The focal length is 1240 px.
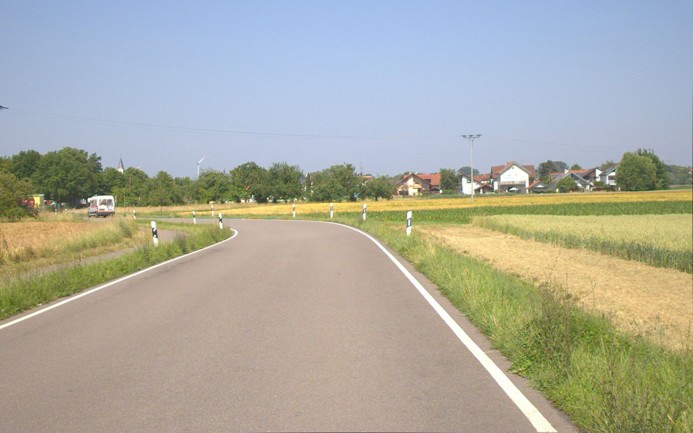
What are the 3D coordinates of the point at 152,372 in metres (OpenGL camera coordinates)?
(-1.65, -1.37, -10.65)

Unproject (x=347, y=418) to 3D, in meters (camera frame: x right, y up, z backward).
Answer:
(0.02, -1.39, -8.39)

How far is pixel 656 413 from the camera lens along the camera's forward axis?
22.7ft

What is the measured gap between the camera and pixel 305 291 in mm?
19301

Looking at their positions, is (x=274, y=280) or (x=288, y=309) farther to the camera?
(x=274, y=280)

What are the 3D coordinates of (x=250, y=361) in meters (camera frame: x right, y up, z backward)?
(-0.85, -1.35, -11.26)

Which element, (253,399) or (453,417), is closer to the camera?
(453,417)

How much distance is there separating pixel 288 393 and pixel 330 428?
4.69 feet

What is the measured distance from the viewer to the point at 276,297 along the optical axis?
60.0 feet

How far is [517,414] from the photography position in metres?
8.55

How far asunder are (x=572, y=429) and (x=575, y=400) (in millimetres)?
669

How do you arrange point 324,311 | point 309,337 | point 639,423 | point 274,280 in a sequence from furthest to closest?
point 274,280 > point 324,311 > point 309,337 > point 639,423

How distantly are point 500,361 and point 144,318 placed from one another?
6058 mm

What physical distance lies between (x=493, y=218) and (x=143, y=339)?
58334 mm

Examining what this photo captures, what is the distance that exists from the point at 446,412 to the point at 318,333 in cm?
497

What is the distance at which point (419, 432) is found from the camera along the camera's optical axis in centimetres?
791

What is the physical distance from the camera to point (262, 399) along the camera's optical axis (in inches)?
361

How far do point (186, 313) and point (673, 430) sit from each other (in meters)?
10.3

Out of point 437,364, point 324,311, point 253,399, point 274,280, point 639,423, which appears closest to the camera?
point 639,423

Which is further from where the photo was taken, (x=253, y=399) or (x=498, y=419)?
(x=253, y=399)

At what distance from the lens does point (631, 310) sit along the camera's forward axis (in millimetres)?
19589

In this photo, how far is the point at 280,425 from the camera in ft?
26.5

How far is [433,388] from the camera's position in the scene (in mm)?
9696
